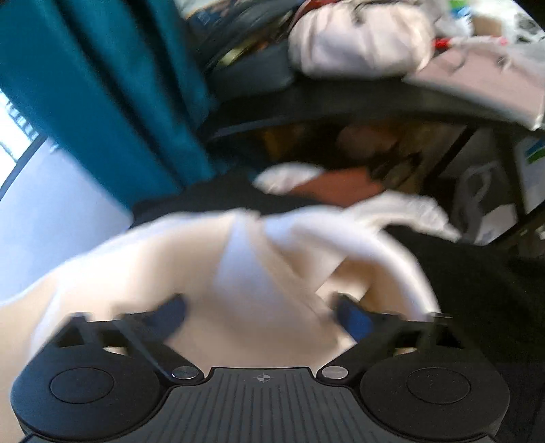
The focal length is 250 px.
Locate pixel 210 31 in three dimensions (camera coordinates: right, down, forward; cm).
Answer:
(-7.7, -32.1, 29.8)

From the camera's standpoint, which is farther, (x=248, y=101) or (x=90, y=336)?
(x=248, y=101)

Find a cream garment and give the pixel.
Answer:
(211, 259)

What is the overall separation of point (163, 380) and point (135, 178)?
411 millimetres

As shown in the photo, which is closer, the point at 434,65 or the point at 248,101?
the point at 434,65

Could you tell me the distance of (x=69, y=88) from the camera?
226mm

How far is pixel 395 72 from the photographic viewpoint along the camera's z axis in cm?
21.3

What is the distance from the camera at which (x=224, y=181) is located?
37.7 centimetres

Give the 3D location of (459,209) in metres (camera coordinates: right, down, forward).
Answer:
(0.620, -0.084, 0.606)

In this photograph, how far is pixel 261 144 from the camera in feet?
1.58

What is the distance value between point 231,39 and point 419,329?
1.325 ft

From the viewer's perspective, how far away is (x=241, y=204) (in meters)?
0.33

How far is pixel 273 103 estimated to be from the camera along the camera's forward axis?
1.110 feet

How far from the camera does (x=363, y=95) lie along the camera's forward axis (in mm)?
256

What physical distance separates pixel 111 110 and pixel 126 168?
0.380ft

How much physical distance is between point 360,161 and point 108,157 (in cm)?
54.5

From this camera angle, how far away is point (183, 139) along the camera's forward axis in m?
0.35

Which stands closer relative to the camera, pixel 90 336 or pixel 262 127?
pixel 90 336
